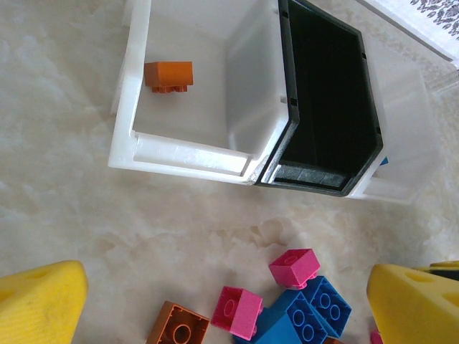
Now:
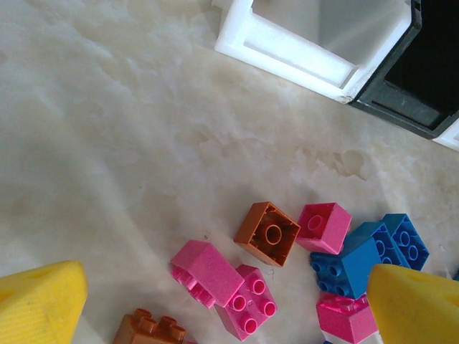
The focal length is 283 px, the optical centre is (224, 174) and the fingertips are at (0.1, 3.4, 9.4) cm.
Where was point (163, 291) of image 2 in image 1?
out of view
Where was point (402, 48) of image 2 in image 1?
[288, 138]
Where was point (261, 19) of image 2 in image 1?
[146, 136]
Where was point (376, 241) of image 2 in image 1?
[295, 312]
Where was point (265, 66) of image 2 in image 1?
[163, 170]
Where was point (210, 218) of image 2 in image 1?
[121, 324]
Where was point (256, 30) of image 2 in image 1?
[143, 146]
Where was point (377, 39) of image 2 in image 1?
[264, 133]
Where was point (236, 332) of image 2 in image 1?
out of view
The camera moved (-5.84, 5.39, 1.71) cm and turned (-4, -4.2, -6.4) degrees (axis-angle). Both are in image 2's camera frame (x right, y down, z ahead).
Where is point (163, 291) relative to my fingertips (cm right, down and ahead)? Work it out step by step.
Match in image 1: out of view, so can't triangulate
Estimated depth ≈ 17.0 cm
Right of the camera = (x - centre x) × depth / focal length = (163 - 224) × 17.0 / 283 = -3.7 cm
Down from the camera = (y - centre y) × depth / focal length = (291 - 174) × 17.0 / 283 = 7.0 cm
Offset = (right, down, depth) - fingertips = (-3.7, 7.0, 17.0) - (0.1, 3.4, 9.4) = (-3.8, 3.6, 7.6) cm
Would the fingertips close on that exact spot? no
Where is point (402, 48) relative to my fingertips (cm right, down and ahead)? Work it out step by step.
Match in image 1: (288, 138)
Lens distortion: small
With the camera's turn undone = (288, 138) rotated by (4, 4.2, 6.4) degrees = (316, 126)
Shift in x = 316 - 402 = -86 px
Pixels from centre = 316 - 224 = 92 px
Depth = (focal length × move right - pixels from centre × move ahead) / shift = (283 × (-5.84) - 92 × 1.71) / (-86) = (-1652.72 - 157.32) / (-86) = -1810.04 / (-86) = 21.0 cm
Right of the camera ≈ 13.4 cm
Down from the camera ≈ -9.5 cm
Offset = (right, down, depth) - fingertips = (13.4, -9.5, 21.0) - (0.1, 3.4, 9.4) = (13.3, -12.9, 11.6) cm
Would the fingertips close on that exact spot? no
